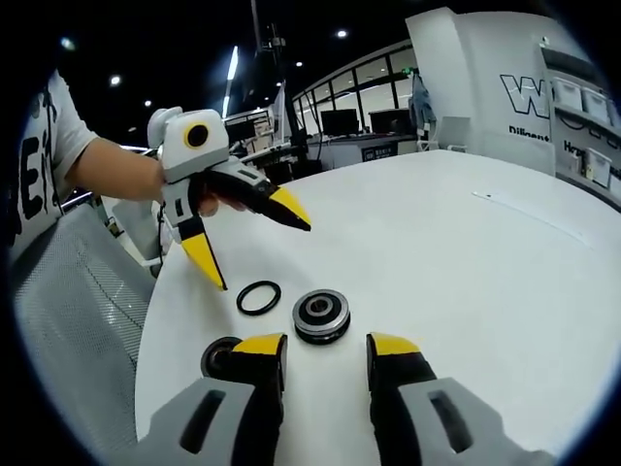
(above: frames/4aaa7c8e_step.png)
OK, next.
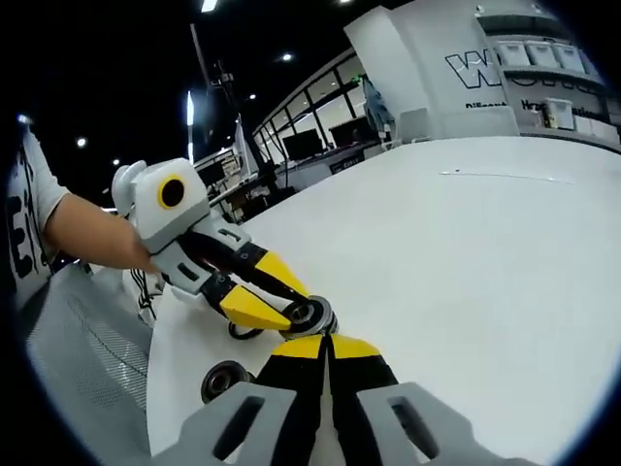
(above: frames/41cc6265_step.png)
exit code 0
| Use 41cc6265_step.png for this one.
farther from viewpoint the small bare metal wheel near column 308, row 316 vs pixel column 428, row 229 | Pixel column 428, row 229. |
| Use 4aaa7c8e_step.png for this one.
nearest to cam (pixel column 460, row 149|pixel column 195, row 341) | Pixel column 195, row 341. |
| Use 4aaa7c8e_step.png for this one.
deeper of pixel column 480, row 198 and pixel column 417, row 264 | Pixel column 480, row 198. |
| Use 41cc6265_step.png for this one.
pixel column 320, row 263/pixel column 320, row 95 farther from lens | Pixel column 320, row 95. |
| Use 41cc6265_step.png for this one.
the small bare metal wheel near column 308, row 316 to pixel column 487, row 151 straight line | 613 mm. |
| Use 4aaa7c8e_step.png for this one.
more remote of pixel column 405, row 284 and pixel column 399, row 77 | Pixel column 399, row 77. |
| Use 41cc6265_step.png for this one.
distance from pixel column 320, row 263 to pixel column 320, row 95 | 4274 mm. |
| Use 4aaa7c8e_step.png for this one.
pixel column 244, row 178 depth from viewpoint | 198 mm. |
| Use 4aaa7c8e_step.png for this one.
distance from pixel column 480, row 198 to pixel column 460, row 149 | 1949 mm. |
